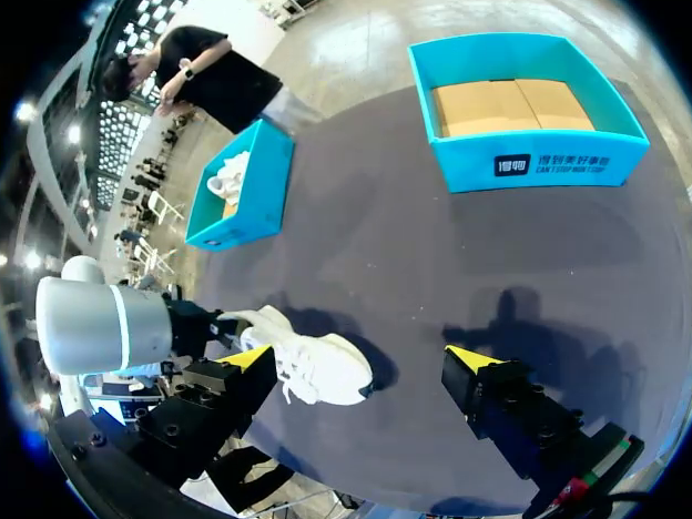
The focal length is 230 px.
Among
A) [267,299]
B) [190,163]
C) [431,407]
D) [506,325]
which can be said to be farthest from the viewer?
[190,163]

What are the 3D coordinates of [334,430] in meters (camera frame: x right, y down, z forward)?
(-0.030, 0.354, 0.389)

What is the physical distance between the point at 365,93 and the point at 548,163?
2.136 meters

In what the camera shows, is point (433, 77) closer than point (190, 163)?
Yes

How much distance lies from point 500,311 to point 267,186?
22.30 inches

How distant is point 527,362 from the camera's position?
0.800ft

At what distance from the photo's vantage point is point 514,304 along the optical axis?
0.276 meters

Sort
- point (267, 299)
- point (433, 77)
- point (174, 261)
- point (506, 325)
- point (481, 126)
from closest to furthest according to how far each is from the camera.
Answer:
point (506, 325), point (481, 126), point (433, 77), point (267, 299), point (174, 261)

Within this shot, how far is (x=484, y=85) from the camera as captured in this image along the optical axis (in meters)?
0.345

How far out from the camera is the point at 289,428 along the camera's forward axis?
1.478 feet

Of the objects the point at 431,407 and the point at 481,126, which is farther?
the point at 481,126

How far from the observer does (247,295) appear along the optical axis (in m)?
0.612

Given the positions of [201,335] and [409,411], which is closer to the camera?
[201,335]

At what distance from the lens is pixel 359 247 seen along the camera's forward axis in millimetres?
442

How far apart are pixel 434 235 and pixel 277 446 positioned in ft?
2.123

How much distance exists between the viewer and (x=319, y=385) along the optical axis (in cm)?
30.9

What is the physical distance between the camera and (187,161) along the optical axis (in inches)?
170.75

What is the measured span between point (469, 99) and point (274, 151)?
1.660 feet

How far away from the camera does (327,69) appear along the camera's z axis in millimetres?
2272

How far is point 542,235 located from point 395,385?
13.66 inches

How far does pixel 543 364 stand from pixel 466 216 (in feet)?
0.893

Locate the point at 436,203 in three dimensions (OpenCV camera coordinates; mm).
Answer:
(155, -98, 375)

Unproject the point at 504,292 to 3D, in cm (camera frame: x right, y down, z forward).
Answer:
(23.5, 4.8, 28.9)
